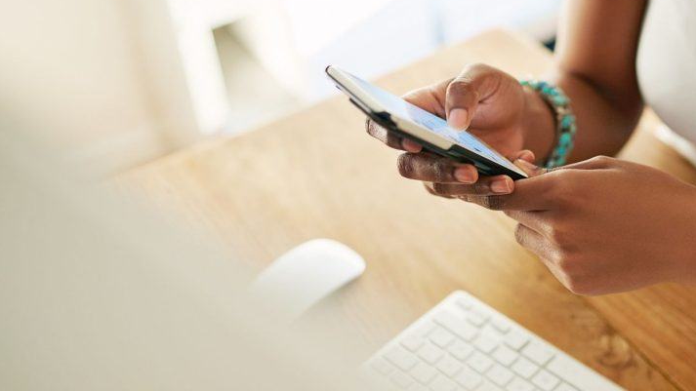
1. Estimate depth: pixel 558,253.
approximately 72.7 cm
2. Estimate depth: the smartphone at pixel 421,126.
approximately 63.7 cm
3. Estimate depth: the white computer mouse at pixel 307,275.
approximately 83.3 cm
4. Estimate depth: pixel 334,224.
approximately 89.5 cm
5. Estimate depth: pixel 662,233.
approximately 72.9 cm
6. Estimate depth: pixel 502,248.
approximately 87.3 cm
